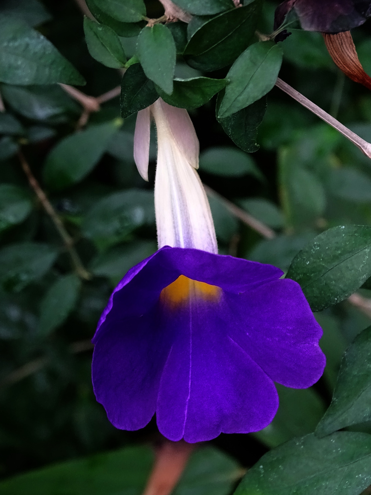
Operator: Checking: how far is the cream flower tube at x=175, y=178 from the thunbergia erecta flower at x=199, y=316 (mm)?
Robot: 31 mm
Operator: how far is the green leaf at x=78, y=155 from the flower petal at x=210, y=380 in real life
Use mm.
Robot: 75 mm
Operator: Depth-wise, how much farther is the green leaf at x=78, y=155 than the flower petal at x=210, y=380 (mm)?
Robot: 44 mm
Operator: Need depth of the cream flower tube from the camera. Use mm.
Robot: 138 mm
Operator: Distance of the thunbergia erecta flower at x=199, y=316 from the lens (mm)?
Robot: 149 mm
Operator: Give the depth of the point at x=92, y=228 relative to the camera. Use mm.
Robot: 187 mm
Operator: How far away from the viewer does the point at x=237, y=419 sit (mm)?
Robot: 139 mm
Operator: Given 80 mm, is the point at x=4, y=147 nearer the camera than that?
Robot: No
